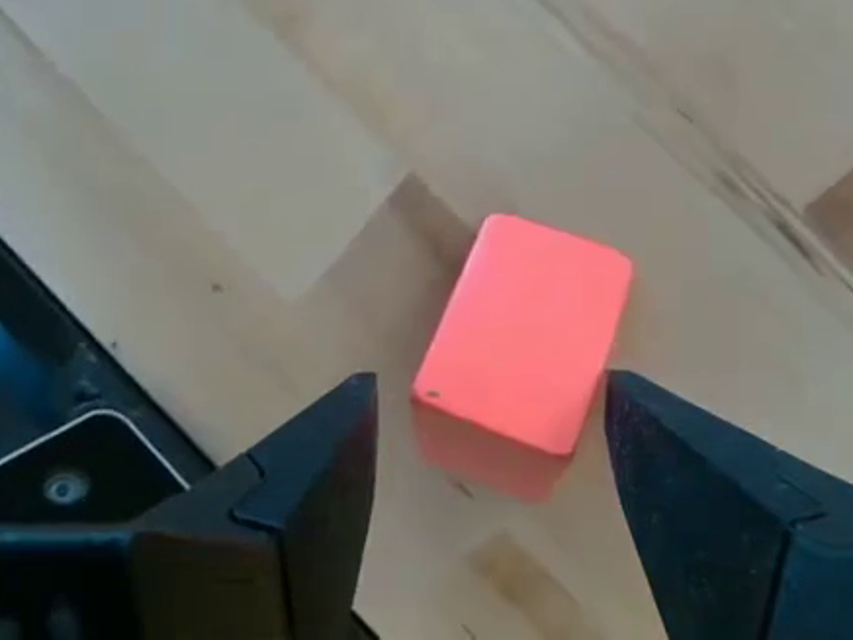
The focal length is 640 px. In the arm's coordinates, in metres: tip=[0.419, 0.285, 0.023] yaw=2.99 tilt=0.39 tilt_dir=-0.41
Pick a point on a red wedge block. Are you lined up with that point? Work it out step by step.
Red wedge block: pixel (525, 333)
Where the gripper would land: (500, 397)
Offset right in the picture: about 0.002 m
Offset up in the picture: about 0.010 m
Picture right, in the arm's axes = (cos(yaw), sin(yaw)) = (cos(2.99), sin(2.99)) = (-0.989, 0.151)
Picture up, in the arm's axes = (-sin(yaw), cos(yaw)) = (-0.151, -0.989)
Move = offset right * picture right + offset up * picture up = 0.002 * (-0.989, 0.151) + 0.010 * (-0.151, -0.989) = (-0.003, -0.010) m
Goal = tip + move = (0.419, 0.285) + (-0.003, -0.010) = (0.416, 0.275) m
Length of the move = sqrt((-0.003)^2 + (-0.010)^2) = 0.010 m
Lined up (within 0.02 m)? 0.010 < 0.02, so yes
